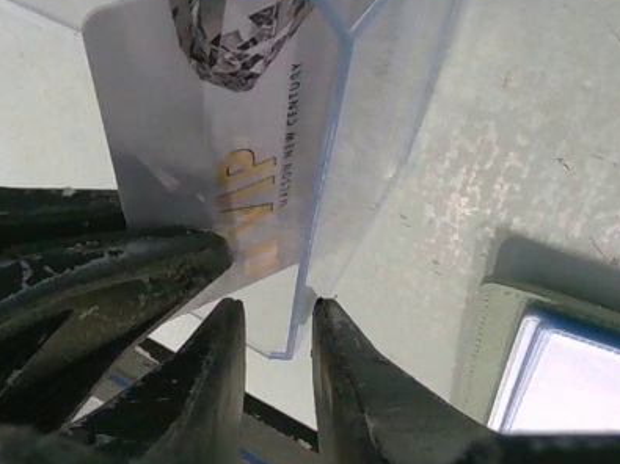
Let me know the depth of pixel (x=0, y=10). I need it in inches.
8.6 in

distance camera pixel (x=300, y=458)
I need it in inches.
14.4 in

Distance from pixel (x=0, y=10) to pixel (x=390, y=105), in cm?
14.2 cm

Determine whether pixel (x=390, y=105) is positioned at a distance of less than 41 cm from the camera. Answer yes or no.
Yes

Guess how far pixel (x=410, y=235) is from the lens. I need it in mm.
199 mm

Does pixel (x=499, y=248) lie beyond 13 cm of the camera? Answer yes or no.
Yes

